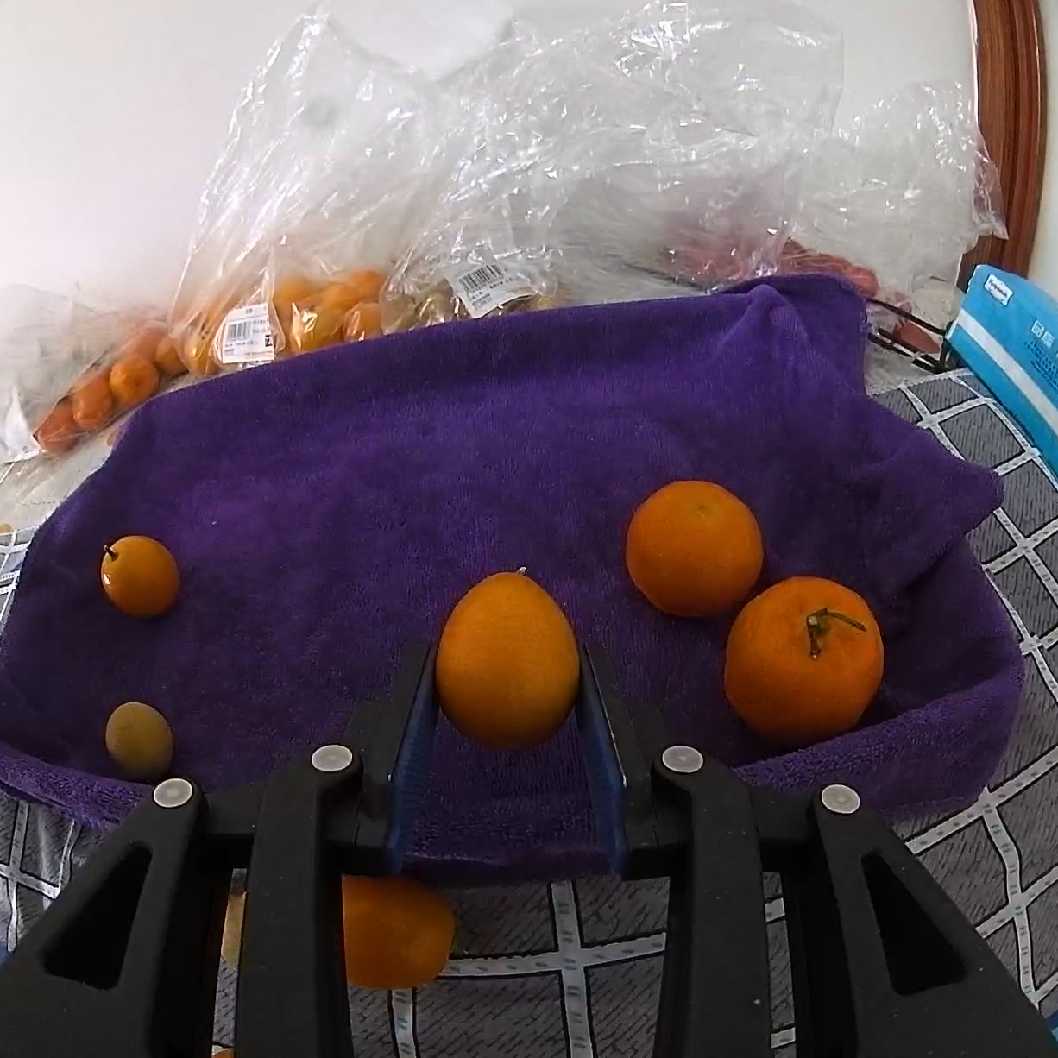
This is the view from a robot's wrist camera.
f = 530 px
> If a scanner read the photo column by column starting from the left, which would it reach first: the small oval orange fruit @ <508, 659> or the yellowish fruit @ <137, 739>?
The yellowish fruit.
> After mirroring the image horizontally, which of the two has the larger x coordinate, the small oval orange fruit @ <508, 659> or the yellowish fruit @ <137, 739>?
The yellowish fruit.
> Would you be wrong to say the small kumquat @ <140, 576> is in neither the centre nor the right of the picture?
No.
